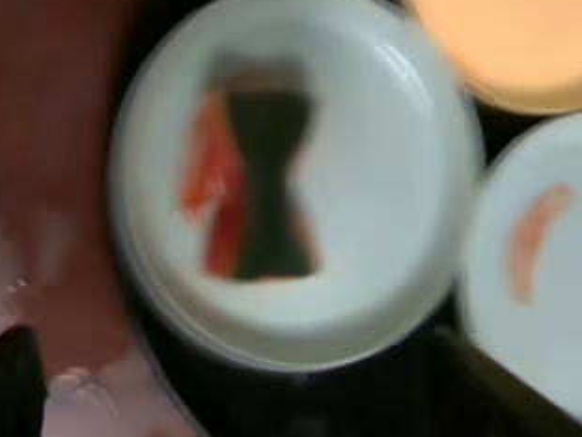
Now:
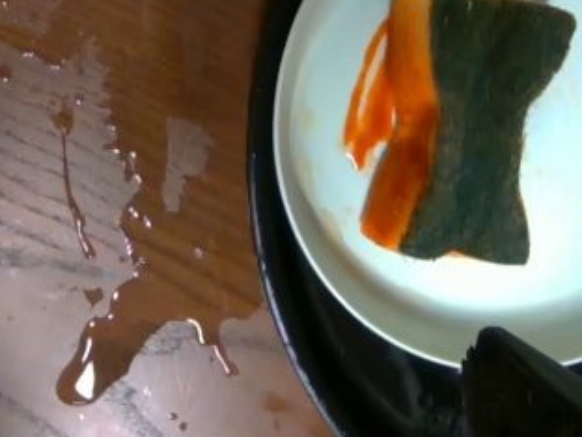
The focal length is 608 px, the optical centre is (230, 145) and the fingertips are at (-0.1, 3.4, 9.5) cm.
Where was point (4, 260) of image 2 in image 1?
out of view
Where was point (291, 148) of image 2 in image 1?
[141, 218]
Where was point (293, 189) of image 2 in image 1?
[142, 249]
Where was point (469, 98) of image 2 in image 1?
[256, 161]
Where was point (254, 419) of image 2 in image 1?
out of view
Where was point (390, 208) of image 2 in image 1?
[220, 248]
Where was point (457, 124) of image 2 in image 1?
[256, 180]
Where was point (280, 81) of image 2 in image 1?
[124, 168]
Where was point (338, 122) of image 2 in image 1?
[170, 193]
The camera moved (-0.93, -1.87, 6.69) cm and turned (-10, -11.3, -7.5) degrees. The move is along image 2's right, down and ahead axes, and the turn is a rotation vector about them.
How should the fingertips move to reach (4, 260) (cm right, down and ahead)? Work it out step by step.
Match in image 1: out of view, so can't triangulate
Depth ≈ 22.1 cm
Right of the camera = (x − centre x) × depth ÷ focal length = (4 − 230) × 22.1 ÷ 608 = -8.2 cm
Down from the camera = (y − centre y) × depth ÷ focal length = (260 − 145) × 22.1 ÷ 608 = 4.2 cm
Offset = (right, down, depth) − fingertips = (-8.2, 4.2, 22.1) − (-0.1, 3.4, 9.5) = (-8.1, 0.8, 12.6) cm
Between the fingers? no
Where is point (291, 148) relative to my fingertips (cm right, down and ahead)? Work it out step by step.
Match in image 1: (141, 218)
Lens distortion: small
Without the rotation = (141, 218) rotated by (10, 11.3, 7.5) degrees = (260, 107)
Disparity in y = 107 − 148 = -41 px
Pixels from centre = 107 − 145 = -38 px
Depth = (focal length × move down − pixels from centre × move ahead) ÷ disparity = (608 × (-1.87) − (-38) × 6.69) ÷ (-41) = (-1136.96 − (-254.22)) ÷ (-41) = -882.74 ÷ (-41) = 21.5 cm
Right of the camera = (x − centre x) × depth ÷ focal length = (291 − 230) × 21.5 ÷ 608 = 2.2 cm
Down from the camera = (y − centre y) × depth ÷ focal length = (148 − 145) × 21.5 ÷ 608 = 0.1 cm
Offset = (right, down, depth) − fingertips = (2.2, 0.1, 21.5) − (-0.1, 3.4, 9.5) = (2.3, -3.3, 12.0) cm
Between the fingers? no
